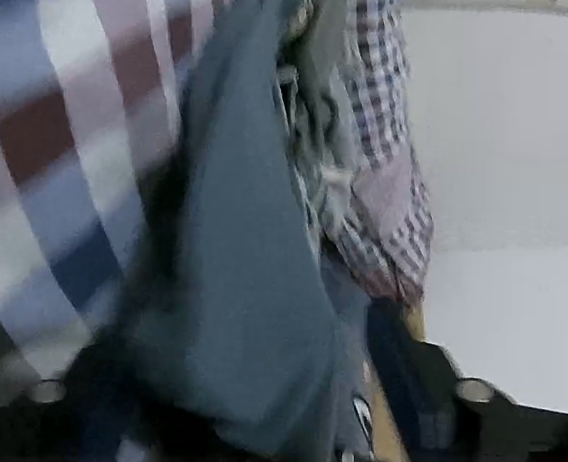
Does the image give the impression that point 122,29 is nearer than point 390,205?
Yes

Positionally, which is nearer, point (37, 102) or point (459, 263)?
point (37, 102)

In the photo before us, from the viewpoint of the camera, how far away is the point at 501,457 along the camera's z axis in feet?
0.210

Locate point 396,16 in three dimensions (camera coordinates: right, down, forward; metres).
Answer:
(0.278, -0.509, 0.947)

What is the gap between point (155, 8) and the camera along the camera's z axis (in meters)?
0.157

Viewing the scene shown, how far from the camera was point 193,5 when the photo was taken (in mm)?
193

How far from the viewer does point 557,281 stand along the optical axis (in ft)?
5.697

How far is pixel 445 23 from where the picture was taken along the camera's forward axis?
1298 millimetres

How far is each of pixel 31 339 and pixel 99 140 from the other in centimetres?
7.5

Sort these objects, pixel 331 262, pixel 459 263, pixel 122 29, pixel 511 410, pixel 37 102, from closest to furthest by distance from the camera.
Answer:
1. pixel 511 410
2. pixel 37 102
3. pixel 122 29
4. pixel 331 262
5. pixel 459 263

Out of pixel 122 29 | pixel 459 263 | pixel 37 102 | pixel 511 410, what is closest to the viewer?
pixel 511 410

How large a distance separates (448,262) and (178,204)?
190.6cm

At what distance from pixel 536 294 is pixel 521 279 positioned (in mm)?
104

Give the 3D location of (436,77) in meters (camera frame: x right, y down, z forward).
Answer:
(0.547, -0.530, 1.430)

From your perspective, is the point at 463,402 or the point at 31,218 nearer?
the point at 463,402

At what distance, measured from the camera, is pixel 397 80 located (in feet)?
3.376

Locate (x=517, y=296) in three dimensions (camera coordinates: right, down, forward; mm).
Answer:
(1014, 303, 1717)

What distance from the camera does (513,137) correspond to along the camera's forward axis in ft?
5.061

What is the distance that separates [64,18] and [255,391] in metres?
0.133

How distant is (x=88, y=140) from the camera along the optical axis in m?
0.134

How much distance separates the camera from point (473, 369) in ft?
4.920

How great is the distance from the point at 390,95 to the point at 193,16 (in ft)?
2.998

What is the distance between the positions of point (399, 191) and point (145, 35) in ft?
3.770
